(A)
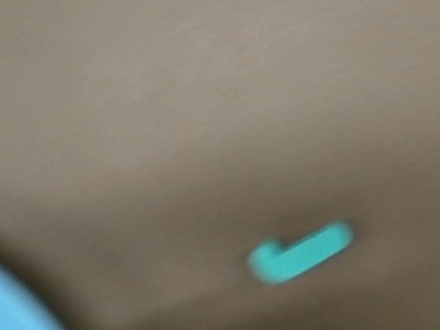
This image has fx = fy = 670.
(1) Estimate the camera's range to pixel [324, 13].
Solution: About 9.2 inches from the camera.
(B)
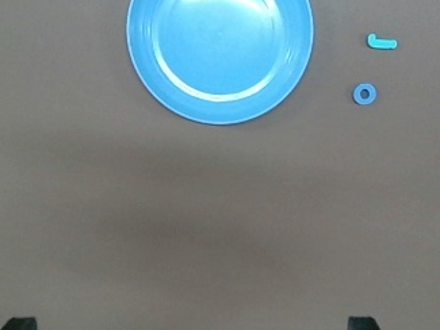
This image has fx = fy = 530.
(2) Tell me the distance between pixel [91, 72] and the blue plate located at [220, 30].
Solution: I'd say 5.9 inches.
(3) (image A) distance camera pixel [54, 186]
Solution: That's 9.6 inches.
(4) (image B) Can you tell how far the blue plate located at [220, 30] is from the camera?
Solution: 22.2 inches from the camera.
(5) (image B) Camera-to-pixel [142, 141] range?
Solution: The depth is 23.6 inches.
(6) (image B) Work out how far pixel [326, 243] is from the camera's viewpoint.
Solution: Looks like 24.7 inches.
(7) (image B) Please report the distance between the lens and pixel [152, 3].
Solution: Approximately 21.6 inches.
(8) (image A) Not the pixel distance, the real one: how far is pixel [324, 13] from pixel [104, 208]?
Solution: Best guess: 4.1 inches.
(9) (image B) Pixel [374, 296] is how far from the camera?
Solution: Somewhere near 25.4 inches.
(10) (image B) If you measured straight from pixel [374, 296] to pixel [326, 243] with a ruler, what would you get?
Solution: My estimate is 3.6 inches.
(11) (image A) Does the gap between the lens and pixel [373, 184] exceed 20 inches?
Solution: Nope.
